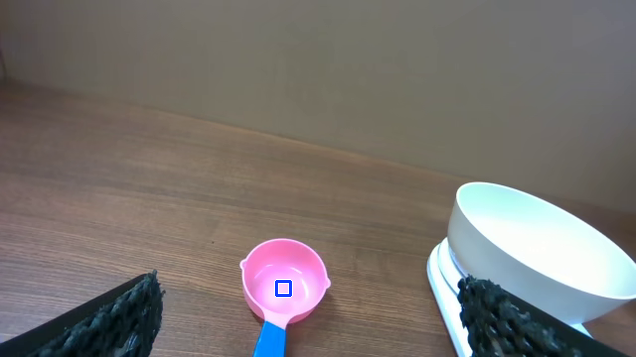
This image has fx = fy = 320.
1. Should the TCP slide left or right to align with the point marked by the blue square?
Left.
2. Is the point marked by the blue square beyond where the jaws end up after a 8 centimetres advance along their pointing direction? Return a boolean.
True
